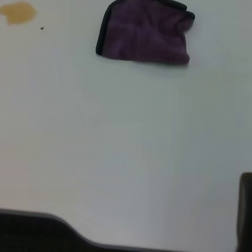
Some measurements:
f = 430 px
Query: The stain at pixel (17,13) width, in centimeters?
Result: 4.2 cm.
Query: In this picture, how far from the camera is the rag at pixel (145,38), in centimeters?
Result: 56.6 cm.
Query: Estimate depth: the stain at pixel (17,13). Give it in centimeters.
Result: 59.0 cm.
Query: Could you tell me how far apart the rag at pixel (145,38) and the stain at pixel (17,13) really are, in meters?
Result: 0.178 m.
